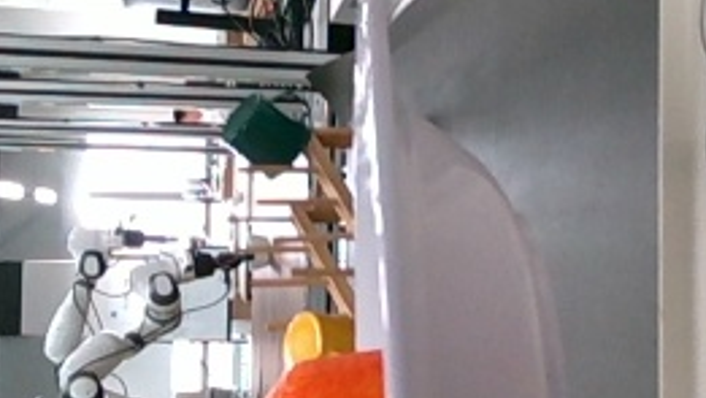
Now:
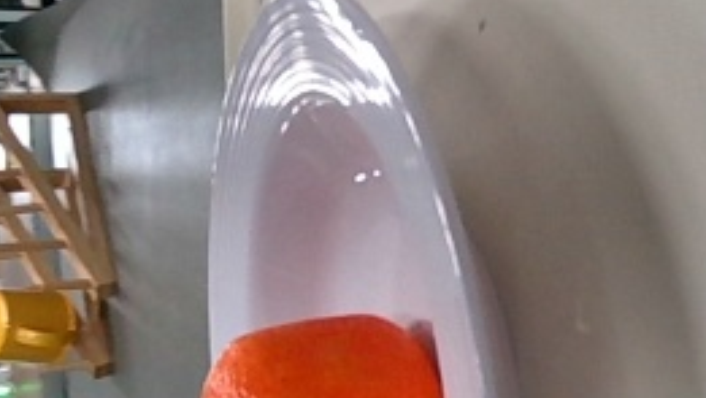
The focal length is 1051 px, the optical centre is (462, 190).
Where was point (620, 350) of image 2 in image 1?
out of view
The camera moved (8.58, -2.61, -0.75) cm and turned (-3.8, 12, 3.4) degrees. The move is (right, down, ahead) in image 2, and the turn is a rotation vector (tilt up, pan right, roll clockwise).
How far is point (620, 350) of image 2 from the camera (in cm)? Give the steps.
In image 1: out of view, so can't triangulate
Depth by eye ≈ 20.2 cm
